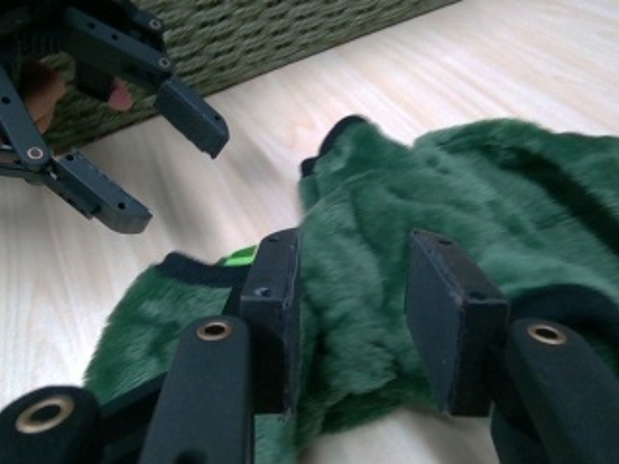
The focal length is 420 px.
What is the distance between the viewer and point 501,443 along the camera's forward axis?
0.07 m

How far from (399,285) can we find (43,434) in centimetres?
12.9

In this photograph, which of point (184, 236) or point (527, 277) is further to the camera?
point (184, 236)

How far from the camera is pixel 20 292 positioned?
0.23 meters

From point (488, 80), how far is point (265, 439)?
0.28m

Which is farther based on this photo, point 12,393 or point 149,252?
point 149,252

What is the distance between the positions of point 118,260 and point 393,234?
15.5 centimetres

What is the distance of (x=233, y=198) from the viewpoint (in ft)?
0.83

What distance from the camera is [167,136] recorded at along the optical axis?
300mm

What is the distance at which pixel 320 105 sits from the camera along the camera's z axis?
298 mm

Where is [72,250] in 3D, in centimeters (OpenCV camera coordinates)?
(-13.8, 1.1, 24.5)

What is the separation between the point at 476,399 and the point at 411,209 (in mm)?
104

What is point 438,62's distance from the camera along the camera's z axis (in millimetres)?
314

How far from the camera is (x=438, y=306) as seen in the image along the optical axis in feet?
0.27

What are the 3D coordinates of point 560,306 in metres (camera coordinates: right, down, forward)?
(0.057, 0.017, 0.095)

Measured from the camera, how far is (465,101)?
28.2cm

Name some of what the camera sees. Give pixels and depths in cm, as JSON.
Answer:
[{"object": "basket", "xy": [291, 29], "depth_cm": 31.8}]

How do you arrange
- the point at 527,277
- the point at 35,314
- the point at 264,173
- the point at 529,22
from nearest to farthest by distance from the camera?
the point at 527,277, the point at 35,314, the point at 264,173, the point at 529,22
